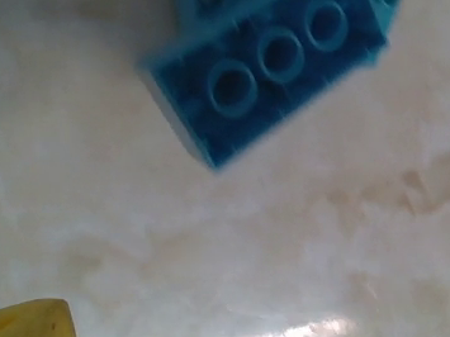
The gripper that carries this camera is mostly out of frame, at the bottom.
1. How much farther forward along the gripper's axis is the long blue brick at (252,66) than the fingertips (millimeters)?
56 mm
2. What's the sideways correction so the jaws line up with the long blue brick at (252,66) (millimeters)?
Left: 7 mm
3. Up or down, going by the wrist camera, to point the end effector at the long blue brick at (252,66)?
Up
